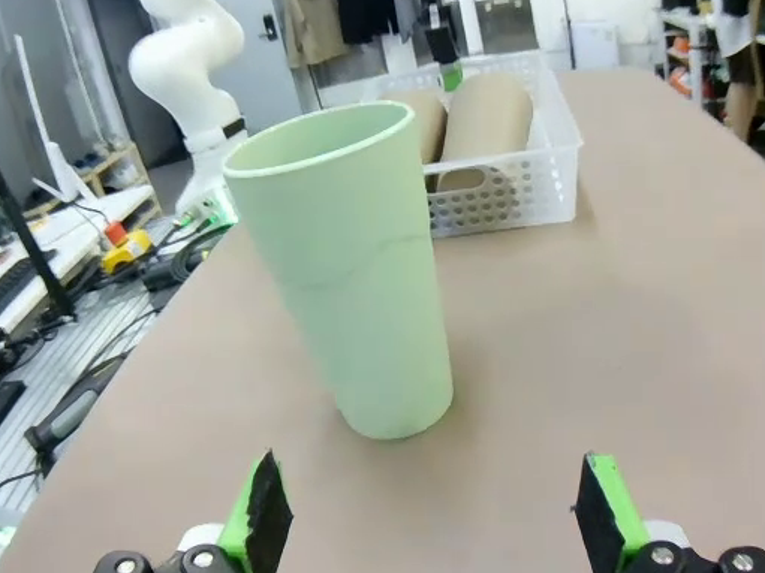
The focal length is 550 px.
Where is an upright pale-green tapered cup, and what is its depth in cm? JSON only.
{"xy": [354, 271], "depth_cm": 21.8}
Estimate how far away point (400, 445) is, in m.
0.281
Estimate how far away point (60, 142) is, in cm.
275.6
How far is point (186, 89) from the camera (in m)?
0.762
